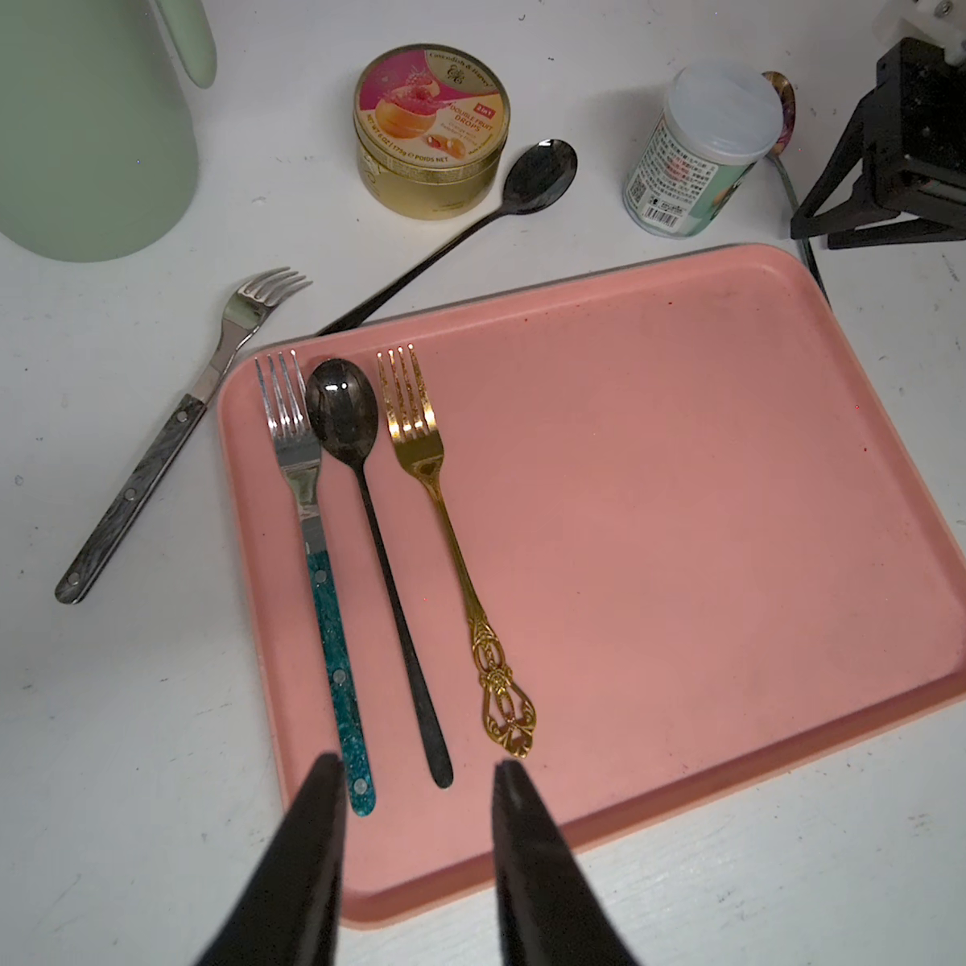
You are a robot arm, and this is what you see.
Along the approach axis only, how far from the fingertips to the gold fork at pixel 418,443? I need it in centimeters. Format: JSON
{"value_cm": 21.5}

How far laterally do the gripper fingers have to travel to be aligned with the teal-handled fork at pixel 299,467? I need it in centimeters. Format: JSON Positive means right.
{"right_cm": -6.7}

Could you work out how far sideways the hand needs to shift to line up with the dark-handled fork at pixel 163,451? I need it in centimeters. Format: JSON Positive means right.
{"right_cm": -13.7}

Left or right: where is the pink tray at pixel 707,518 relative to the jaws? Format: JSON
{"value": "right"}

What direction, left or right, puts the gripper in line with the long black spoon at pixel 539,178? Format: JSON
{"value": "right"}

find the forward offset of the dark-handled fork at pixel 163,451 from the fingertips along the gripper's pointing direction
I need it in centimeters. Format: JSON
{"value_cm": 19.8}

